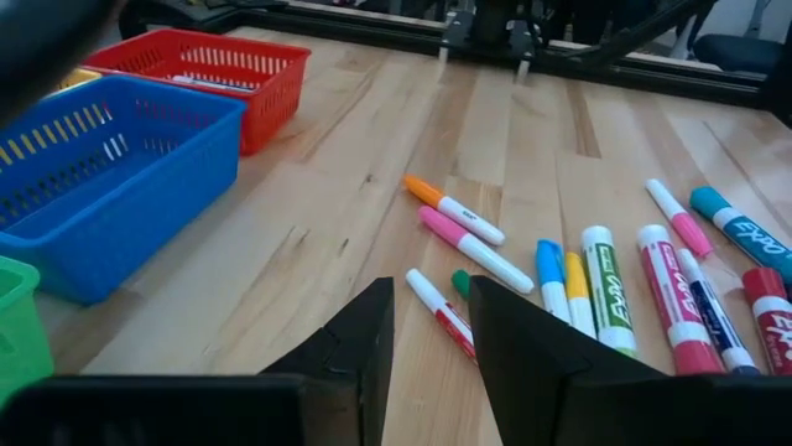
1. which one's farther from the fingertips, the red basket at pixel (260, 67) or the yellow marker at pixel (582, 315)?
red basket
2. To get the green Expo marker at pixel (611, 314) onto the red basket at pixel (260, 67), is the required image direction down or up?
up
3. to bring the green Expo marker at pixel (611, 314) to the red basket at pixel (260, 67), closer to camera or farther from camera?
farther
4. Is the green Expo marker at pixel (611, 314) right of the claw? (Y/N)
Y
